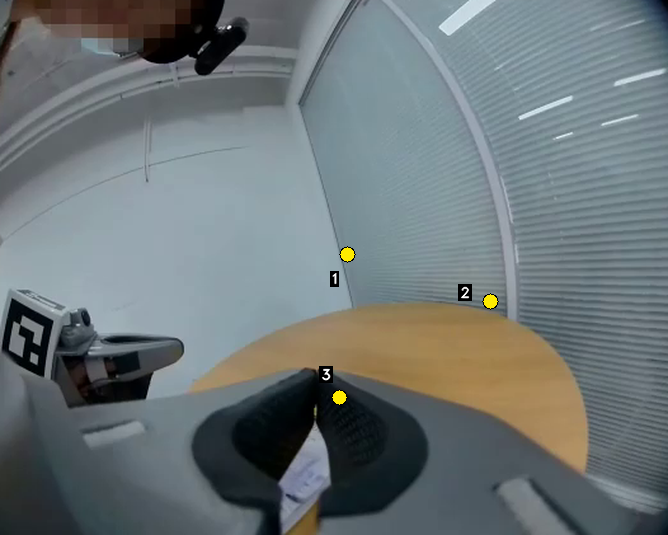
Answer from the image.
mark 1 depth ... 1407 millimeters
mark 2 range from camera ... 590 millimeters
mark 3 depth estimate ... 80 millimeters
